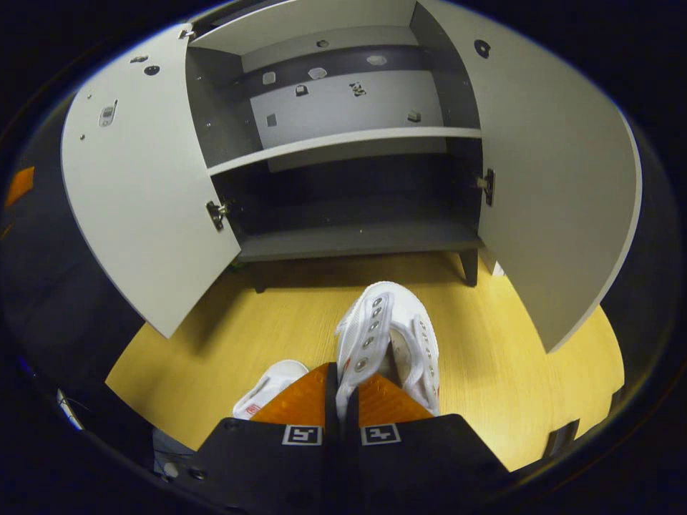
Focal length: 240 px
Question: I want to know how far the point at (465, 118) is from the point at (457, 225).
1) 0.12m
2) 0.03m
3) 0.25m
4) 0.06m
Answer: 3

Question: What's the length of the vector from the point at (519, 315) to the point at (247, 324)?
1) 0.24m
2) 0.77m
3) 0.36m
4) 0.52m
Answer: 4

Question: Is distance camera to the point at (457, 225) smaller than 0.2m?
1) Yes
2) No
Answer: 2

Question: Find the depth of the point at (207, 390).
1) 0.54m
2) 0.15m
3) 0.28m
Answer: 3

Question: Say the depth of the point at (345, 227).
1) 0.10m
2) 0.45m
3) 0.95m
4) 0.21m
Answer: 2

